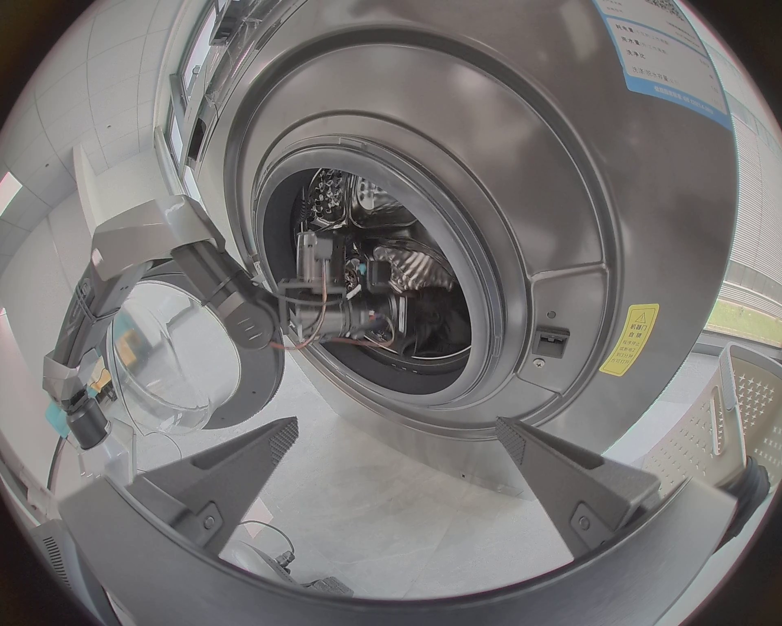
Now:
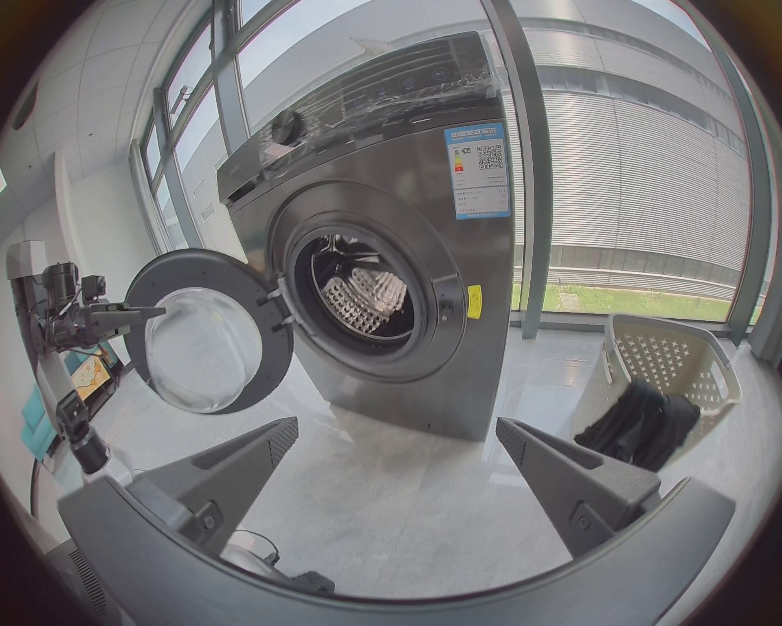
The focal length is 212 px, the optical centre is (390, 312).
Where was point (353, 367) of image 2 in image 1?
[365, 393]
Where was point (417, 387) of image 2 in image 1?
[456, 442]
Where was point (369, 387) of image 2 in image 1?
[385, 420]
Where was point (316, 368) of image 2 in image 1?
[319, 380]
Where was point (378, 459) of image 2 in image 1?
[391, 501]
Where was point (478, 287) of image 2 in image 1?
[652, 310]
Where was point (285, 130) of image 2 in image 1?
out of view
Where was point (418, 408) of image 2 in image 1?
[452, 459]
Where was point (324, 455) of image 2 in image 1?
[327, 483]
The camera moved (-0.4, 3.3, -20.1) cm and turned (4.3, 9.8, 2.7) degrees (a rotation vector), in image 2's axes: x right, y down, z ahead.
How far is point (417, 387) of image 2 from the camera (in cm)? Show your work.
Same point in image 1: (456, 442)
Lens distortion: too large to triangulate
Estimated depth: about 47.0 cm
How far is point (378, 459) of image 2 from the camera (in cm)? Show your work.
Same point in image 1: (391, 501)
Lens distortion: too large to triangulate
Estimated depth: about 55.9 cm
